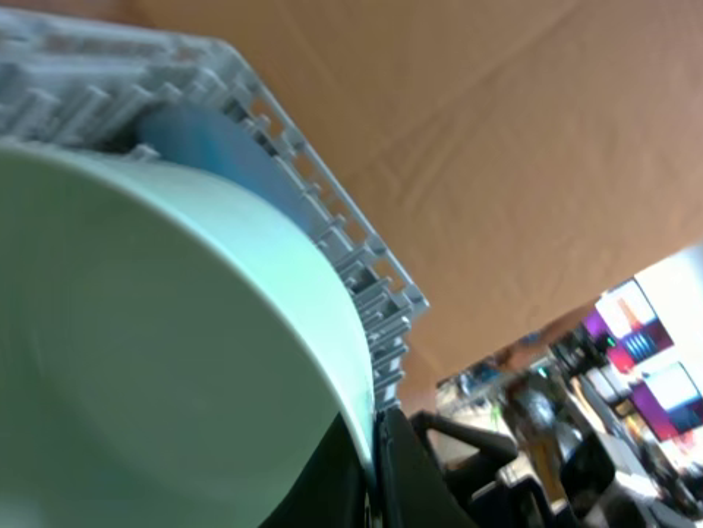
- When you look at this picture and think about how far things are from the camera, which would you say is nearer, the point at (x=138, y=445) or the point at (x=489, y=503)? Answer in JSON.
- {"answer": "point at (x=138, y=445)"}
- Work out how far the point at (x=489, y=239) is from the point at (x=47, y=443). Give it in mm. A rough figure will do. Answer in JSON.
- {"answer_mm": 714}
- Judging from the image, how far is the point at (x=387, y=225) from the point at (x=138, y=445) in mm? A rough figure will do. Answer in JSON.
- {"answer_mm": 669}
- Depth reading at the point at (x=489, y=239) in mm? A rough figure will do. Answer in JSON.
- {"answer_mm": 768}
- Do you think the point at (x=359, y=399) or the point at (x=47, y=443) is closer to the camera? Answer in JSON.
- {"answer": "point at (x=359, y=399)"}
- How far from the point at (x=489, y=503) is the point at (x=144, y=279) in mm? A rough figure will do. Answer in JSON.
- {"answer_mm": 286}
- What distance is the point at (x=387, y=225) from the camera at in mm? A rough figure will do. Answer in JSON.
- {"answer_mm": 785}
